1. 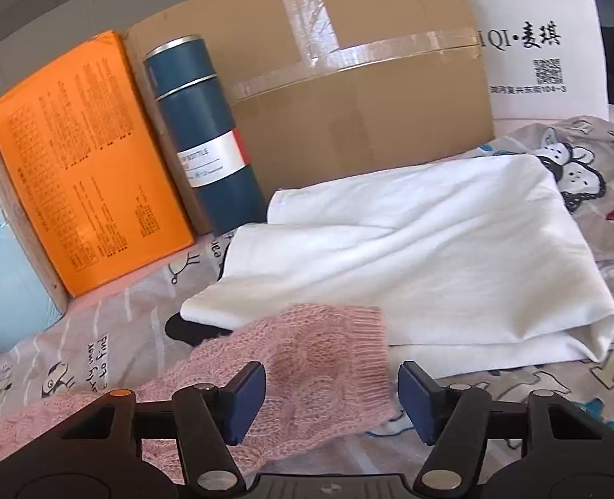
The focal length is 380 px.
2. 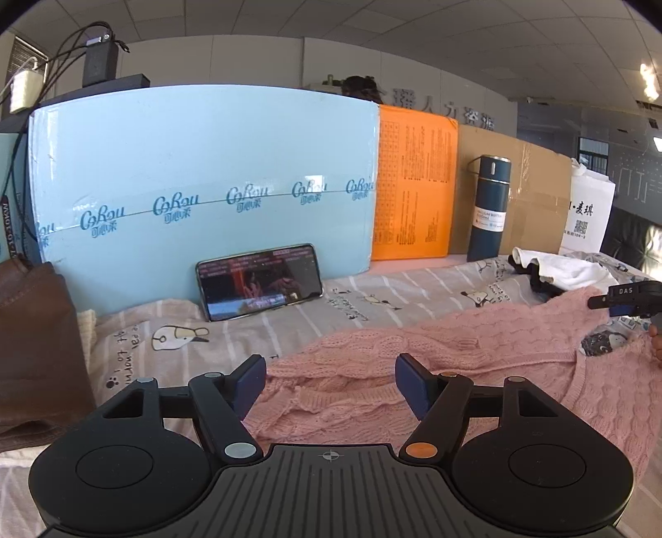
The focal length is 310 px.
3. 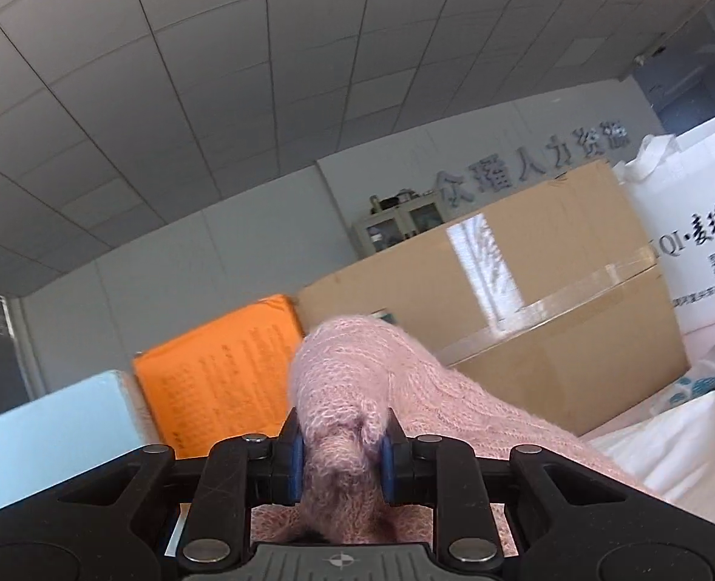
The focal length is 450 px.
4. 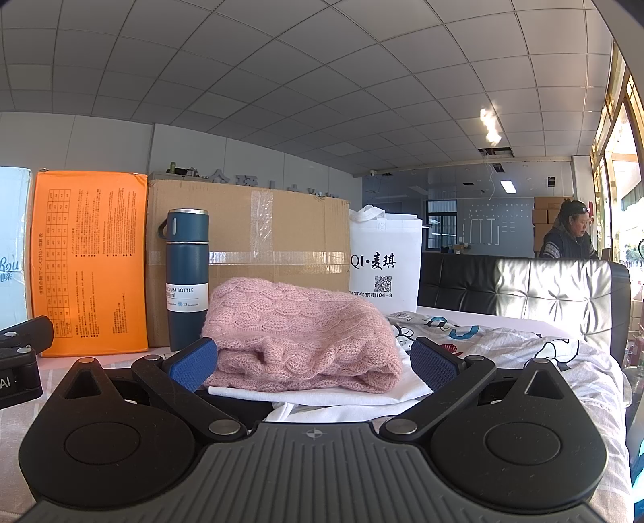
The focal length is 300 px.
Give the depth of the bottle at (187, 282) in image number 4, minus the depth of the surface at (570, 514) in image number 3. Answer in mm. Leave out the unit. 341
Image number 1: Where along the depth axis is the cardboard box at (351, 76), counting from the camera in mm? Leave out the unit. 417
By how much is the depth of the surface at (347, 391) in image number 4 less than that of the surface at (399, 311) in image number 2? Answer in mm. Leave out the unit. 94
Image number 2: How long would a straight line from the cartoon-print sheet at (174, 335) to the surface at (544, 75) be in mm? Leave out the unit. 5276
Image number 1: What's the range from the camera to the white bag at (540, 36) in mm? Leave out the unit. 423
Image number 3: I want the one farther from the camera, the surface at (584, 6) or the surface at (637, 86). surface at (637, 86)
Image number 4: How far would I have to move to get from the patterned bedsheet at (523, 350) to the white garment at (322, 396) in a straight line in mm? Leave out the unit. 287
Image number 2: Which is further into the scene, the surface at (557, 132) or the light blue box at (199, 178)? surface at (557, 132)
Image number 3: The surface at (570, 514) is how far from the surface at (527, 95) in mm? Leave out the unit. 5513
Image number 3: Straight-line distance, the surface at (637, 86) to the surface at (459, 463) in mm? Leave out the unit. 6842
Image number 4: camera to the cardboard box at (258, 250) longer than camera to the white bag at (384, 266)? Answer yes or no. No.
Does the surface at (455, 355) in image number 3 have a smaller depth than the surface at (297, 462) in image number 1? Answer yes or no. No.
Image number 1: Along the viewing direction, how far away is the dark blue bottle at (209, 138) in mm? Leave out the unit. 350
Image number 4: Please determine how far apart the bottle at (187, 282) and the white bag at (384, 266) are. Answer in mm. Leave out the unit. 507
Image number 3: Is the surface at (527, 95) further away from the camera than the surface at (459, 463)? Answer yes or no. Yes.
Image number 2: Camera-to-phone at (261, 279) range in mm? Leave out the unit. 383
